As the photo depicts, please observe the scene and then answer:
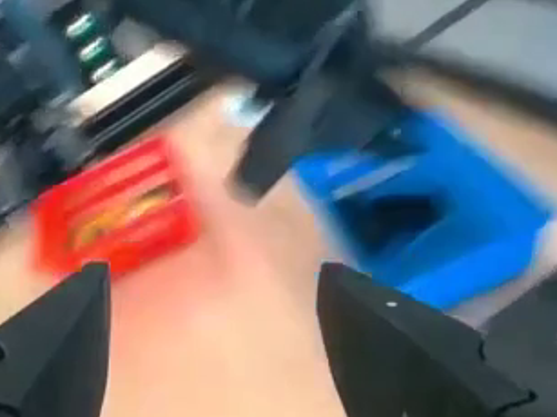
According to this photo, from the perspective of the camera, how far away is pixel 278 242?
50.2cm

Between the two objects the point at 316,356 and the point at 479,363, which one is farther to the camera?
the point at 316,356

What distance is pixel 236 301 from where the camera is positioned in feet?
1.538

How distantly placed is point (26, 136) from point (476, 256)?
1.596 ft

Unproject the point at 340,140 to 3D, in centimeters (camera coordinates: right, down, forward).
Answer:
(3.6, -4.2, 36.9)

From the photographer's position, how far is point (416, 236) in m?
0.455

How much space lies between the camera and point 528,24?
2.050 meters

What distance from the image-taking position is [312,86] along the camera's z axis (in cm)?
32.4

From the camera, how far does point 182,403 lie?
0.417 metres

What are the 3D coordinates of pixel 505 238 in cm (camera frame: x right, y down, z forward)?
(12.9, 1.7, 37.4)

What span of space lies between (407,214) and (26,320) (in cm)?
41.8

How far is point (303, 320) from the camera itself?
43.9 cm

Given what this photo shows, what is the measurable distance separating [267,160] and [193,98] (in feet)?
1.440

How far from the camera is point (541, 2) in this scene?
6.950 feet

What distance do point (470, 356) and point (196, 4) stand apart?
11.22 inches

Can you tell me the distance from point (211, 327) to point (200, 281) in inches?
1.97

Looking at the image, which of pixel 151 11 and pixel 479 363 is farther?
pixel 151 11

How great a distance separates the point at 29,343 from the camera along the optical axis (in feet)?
0.223

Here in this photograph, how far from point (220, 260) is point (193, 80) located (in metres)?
0.295

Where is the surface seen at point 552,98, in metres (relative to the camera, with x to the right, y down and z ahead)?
(0.208, -0.086, 0.498)

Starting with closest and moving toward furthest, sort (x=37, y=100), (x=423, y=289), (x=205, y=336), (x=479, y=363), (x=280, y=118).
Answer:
1. (x=479, y=363)
2. (x=280, y=118)
3. (x=423, y=289)
4. (x=205, y=336)
5. (x=37, y=100)

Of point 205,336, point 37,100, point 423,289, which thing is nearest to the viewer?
point 423,289

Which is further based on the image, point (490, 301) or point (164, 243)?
point (164, 243)
